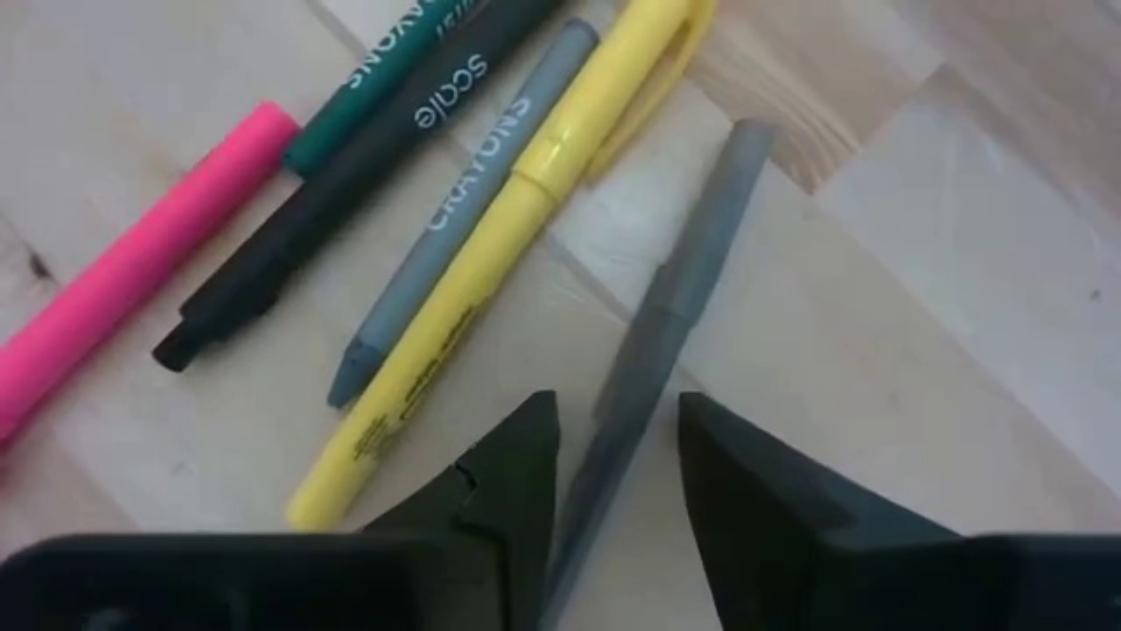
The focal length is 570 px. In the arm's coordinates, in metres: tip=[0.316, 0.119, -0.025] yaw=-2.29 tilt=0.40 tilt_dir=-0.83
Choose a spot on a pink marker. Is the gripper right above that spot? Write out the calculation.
Pink marker: at (132, 290)
Spot straight below the gripper: (619, 416)
Error right in the picture: about -0.085 m
Error up in the picture: about 0.023 m
Picture right, in the arm's axes = (cos(yaw), sin(yaw)) = (cos(-2.29), sin(-2.29)) = (-0.659, -0.752)
Picture up, in the arm's axes = (-sin(yaw), cos(yaw)) = (0.752, -0.659)
Move = error right * picture right + error up * picture up = -0.085 * (-0.659, -0.752) + 0.023 * (0.752, -0.659) = (0.073, 0.049) m
Goal = tip + move = (0.316, 0.119) + (0.073, 0.049) = (0.389, 0.168) m
Distance to move = sqrt(0.073^2 + 0.049^2) = 0.088 m
Lined up (within 0.02 m)? 0.088 >= 0.02, so no
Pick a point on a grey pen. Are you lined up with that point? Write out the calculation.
Grey pen: at (675, 298)
Spot straight below the gripper: (619, 416)
Error right in the picture: about 0.009 m
Error up in the picture: about 0.022 m
Picture right, in the arm's axes = (cos(yaw), sin(yaw)) = (cos(-2.29), sin(-2.29)) = (-0.659, -0.752)
Picture up, in the arm's axes = (-sin(yaw), cos(yaw)) = (0.752, -0.659)
Move = error right * picture right + error up * picture up = 0.009 * (-0.659, -0.752) + 0.022 * (0.752, -0.659) = (0.011, -0.021) m
Goal = tip + move = (0.316, 0.119) + (0.011, -0.021) = (0.327, 0.098) m
Distance to move = sqrt(0.011^2 + (-0.021)^2) = 0.024 m
Lined up (within 0.02 m)? 0.024 >= 0.02, so no
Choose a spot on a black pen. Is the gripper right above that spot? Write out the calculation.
Black pen: at (335, 211)
Spot straight below the gripper: (619, 416)
Error right in the picture: about -0.051 m
Error up in the picture: about 0.037 m
Picture right, in the arm's axes = (cos(yaw), sin(yaw)) = (cos(-2.29), sin(-2.29)) = (-0.659, -0.752)
Picture up, in the arm's axes = (-sin(yaw), cos(yaw)) = (0.752, -0.659)
Move = error right * picture right + error up * picture up = -0.051 * (-0.659, -0.752) + 0.037 * (0.752, -0.659) = (0.061, 0.014) m
Goal = tip + move = (0.316, 0.119) + (0.061, 0.014) = (0.377, 0.133) m
Distance to move = sqrt(0.061^2 + 0.014^2) = 0.063 m
Lined up (within 0.02 m)? 0.063 >= 0.02, so no
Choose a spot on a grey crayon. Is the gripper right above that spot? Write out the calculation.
Grey crayon: at (475, 211)
Spot straight below the gripper: (619, 416)
Error right in the picture: about -0.027 m
Error up in the picture: about 0.036 m
Picture right, in the arm's axes = (cos(yaw), sin(yaw)) = (cos(-2.29), sin(-2.29)) = (-0.659, -0.752)
Picture up, in the arm's axes = (-sin(yaw), cos(yaw)) = (0.752, -0.659)
Move = error right * picture right + error up * picture up = -0.027 * (-0.659, -0.752) + 0.036 * (0.752, -0.659) = (0.045, -0.003) m
Goal = tip + move = (0.316, 0.119) + (0.045, -0.003) = (0.361, 0.116) m
Distance to move = sqrt(0.045^2 + (-0.003)^2) = 0.045 m
Lined up (within 0.02 m)? 0.045 >= 0.02, so no
